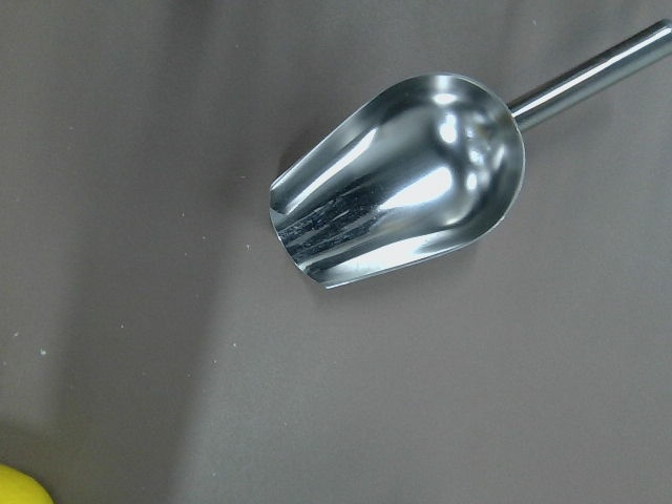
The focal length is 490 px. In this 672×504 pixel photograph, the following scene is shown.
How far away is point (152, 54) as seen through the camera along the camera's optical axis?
288 mm

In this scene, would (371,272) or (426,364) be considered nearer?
(371,272)

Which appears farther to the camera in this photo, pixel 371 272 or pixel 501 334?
pixel 501 334

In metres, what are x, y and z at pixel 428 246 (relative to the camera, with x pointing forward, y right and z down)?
(0.284, 0.054, -0.002)

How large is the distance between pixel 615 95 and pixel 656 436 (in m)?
0.227

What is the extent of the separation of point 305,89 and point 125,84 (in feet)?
0.349

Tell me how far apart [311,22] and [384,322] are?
189 millimetres

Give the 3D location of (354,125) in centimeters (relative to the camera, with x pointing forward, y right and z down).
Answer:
(27.0, 0.9, -6.9)

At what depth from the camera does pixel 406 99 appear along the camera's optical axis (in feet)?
0.874

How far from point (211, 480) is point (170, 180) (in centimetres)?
19.3

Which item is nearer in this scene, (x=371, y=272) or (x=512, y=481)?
(x=371, y=272)

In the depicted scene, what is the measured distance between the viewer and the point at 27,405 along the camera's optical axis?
303mm

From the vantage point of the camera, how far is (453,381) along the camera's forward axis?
0.315 meters

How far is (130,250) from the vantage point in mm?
297

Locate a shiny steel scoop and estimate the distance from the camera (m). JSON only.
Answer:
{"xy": [404, 179], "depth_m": 0.280}

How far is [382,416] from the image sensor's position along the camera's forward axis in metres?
0.315

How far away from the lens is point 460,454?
0.319m

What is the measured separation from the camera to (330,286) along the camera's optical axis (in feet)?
0.953
